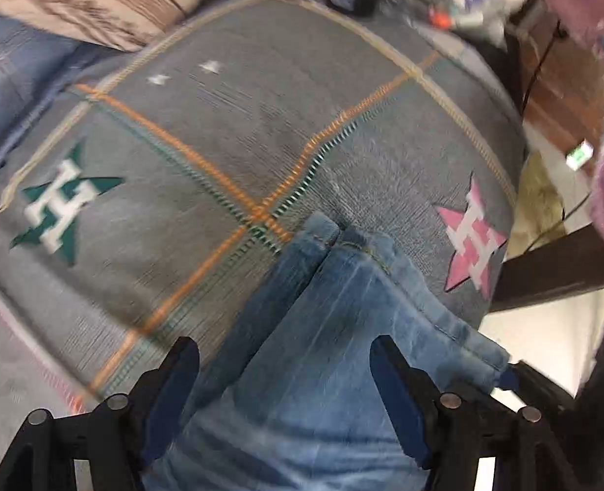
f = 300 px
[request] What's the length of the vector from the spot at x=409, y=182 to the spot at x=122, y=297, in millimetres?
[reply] 255 mm
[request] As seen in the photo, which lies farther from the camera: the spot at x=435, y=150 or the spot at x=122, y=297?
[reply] the spot at x=435, y=150
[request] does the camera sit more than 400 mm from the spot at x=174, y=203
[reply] no
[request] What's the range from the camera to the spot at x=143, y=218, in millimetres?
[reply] 219 mm
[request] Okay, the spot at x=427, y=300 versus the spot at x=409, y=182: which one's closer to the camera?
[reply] the spot at x=427, y=300
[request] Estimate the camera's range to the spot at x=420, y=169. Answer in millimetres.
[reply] 255 mm
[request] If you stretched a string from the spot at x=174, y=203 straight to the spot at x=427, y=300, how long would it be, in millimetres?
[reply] 207 mm
